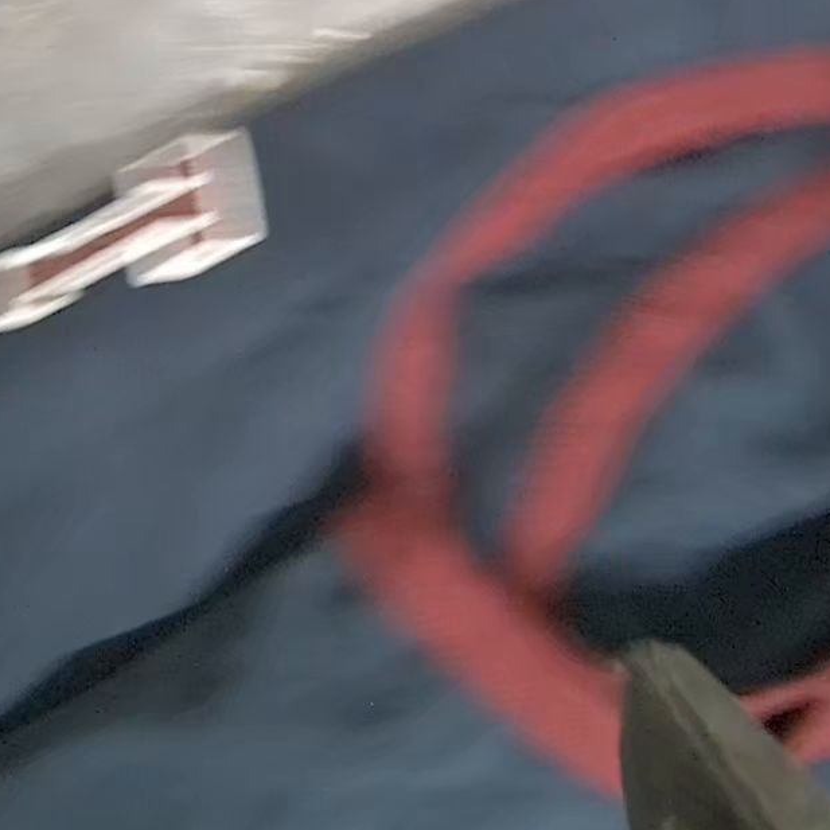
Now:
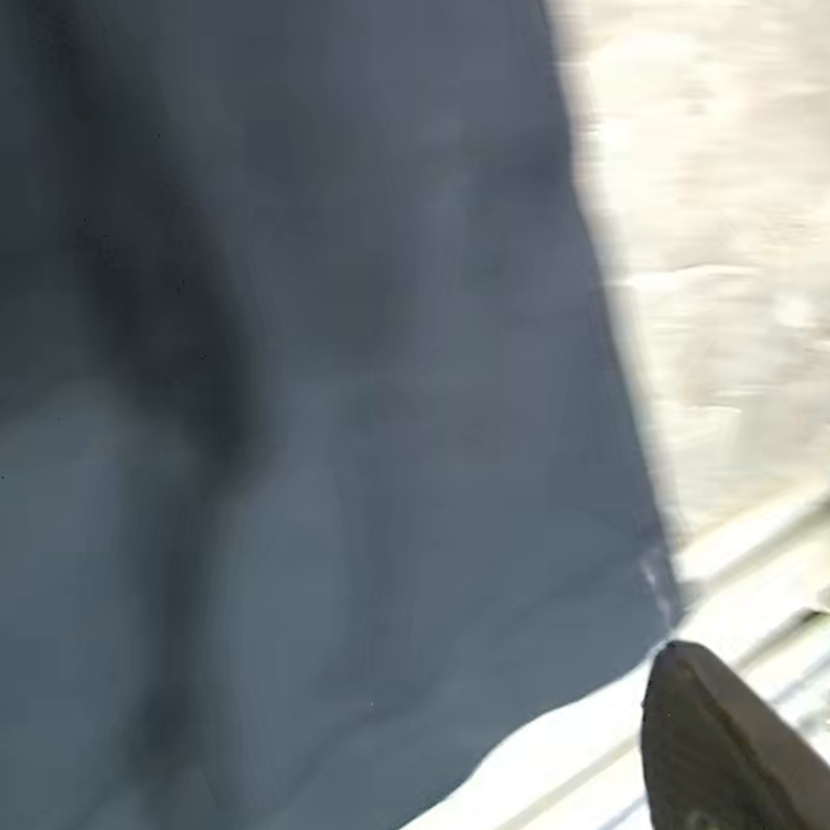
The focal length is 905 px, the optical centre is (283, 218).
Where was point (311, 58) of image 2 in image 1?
out of view
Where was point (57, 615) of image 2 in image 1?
out of view
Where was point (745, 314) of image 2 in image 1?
out of view
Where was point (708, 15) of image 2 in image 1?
out of view
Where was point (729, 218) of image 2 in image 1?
out of view
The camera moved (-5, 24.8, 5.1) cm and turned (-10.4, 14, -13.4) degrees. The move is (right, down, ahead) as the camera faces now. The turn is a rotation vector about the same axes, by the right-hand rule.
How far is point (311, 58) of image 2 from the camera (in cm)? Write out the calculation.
Same point in image 1: out of view, so can't triangulate
Depth by eye ≈ 18.9 cm
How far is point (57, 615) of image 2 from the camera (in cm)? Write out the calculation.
Same point in image 1: out of view, so can't triangulate
Depth by eye ≈ 17.7 cm
